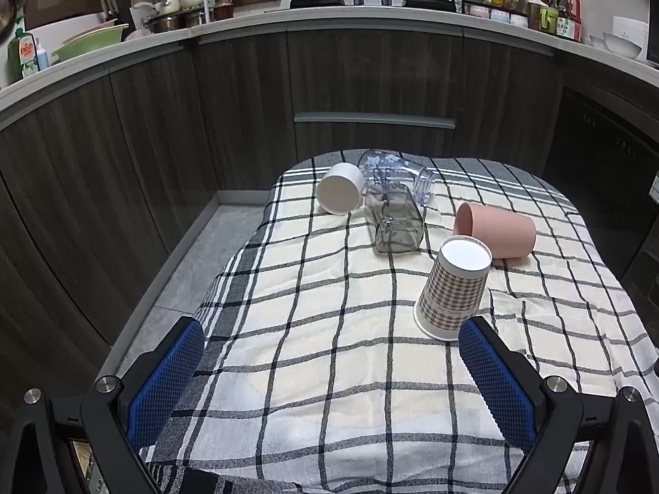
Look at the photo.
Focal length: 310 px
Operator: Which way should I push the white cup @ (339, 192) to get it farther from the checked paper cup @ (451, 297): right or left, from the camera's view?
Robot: left
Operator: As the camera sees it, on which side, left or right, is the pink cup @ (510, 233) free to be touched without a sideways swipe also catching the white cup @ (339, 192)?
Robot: right
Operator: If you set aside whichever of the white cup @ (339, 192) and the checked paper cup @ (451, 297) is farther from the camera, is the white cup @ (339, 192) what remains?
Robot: no
